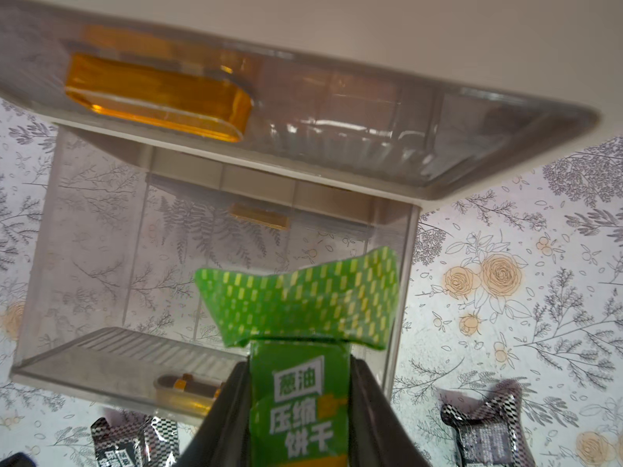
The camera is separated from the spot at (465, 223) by 0.277 m.
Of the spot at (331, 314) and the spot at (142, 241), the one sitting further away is the spot at (142, 241).
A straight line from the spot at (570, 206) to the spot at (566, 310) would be 0.097 m long.
